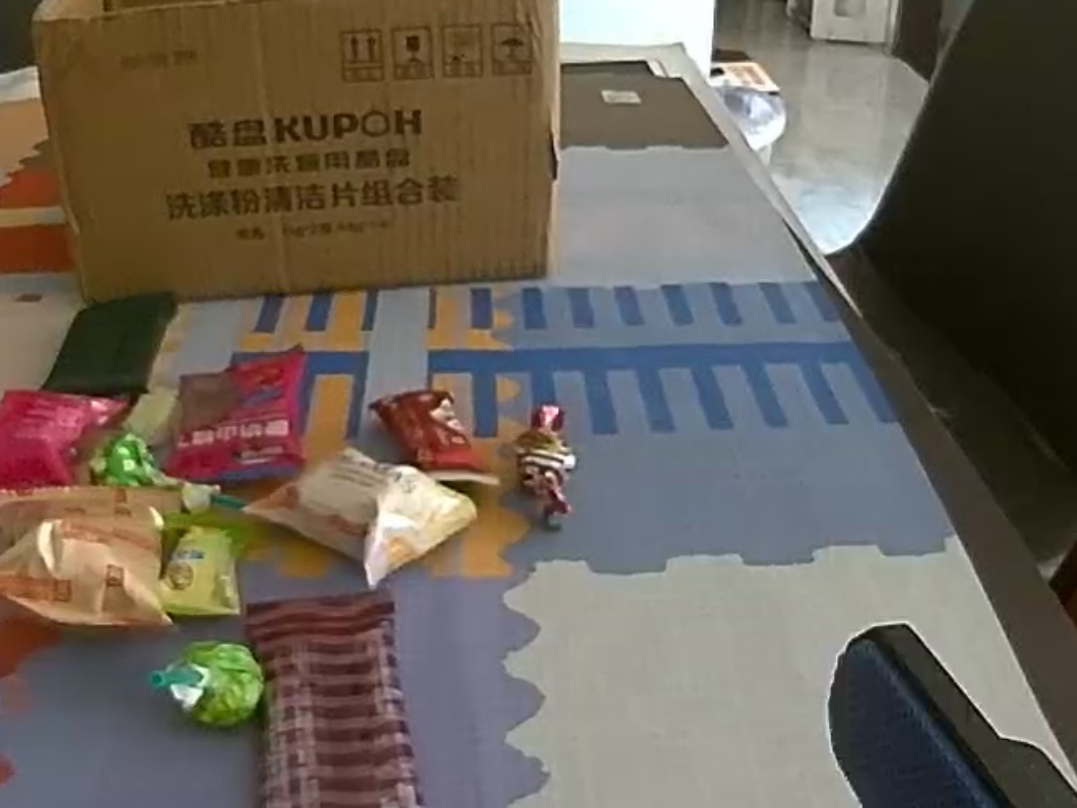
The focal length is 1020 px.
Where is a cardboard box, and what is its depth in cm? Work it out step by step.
Pixel: (313, 109)
Edge pixels: (48, 124), (558, 94)
Span in the image = √((558 − 48)² + (124 − 94)²) = 511 px
Physical span ≈ 22.9 cm
Depth = focal length × physical span ÷ span in the image = 1020 × 22.9 ÷ 511 = 45.7 cm
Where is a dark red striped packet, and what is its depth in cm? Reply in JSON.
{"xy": [339, 765], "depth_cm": 25.6}
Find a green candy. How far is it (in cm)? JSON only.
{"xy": [212, 684], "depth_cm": 26.9}
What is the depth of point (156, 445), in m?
0.39
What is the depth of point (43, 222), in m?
0.59
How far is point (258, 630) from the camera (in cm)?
30.5
